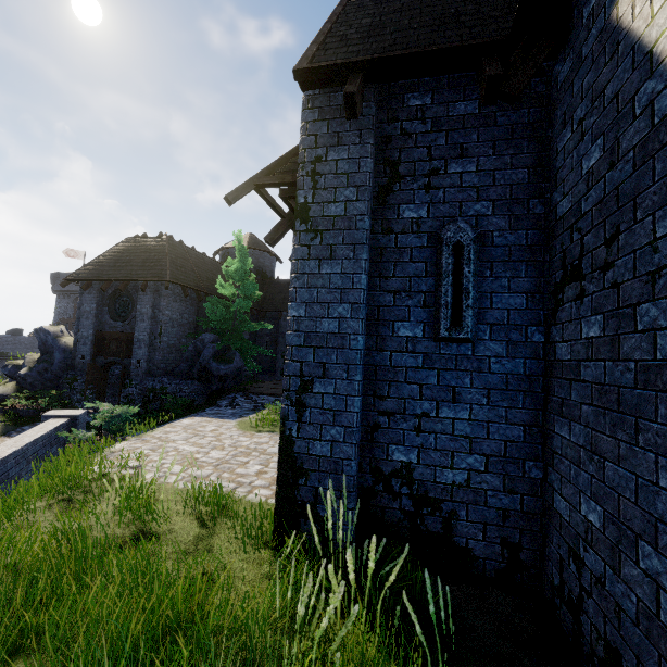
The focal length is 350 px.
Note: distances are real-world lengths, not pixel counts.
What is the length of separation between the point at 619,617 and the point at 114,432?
37.3ft

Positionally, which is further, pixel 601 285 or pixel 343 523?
pixel 343 523

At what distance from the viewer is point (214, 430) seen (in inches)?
402

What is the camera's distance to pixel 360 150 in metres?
4.39

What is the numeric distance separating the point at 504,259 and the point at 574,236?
82 cm

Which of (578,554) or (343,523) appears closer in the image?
(578,554)

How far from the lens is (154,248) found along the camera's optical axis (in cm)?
2070

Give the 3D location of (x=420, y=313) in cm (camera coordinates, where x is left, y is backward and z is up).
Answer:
(-107, -428, 25)

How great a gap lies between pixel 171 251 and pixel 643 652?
22.9m

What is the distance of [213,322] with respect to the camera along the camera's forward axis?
19536 mm

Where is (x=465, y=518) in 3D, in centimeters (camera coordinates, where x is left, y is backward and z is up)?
(-150, -400, -211)

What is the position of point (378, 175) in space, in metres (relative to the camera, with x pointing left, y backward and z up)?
(-0.59, -4.53, 2.07)

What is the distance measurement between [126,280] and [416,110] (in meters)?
19.4

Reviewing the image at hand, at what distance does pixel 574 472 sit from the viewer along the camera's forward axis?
3169 millimetres

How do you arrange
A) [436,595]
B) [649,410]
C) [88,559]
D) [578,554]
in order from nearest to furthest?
[649,410]
[578,554]
[436,595]
[88,559]

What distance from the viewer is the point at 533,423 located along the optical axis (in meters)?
3.92

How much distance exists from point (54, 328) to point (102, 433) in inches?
608

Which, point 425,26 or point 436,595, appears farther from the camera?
point 425,26

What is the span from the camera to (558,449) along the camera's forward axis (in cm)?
351

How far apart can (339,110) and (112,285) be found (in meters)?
20.3

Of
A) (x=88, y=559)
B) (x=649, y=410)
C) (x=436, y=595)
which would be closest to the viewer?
(x=649, y=410)

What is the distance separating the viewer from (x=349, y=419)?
4.17 meters

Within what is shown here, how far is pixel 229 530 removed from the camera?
4.63 m
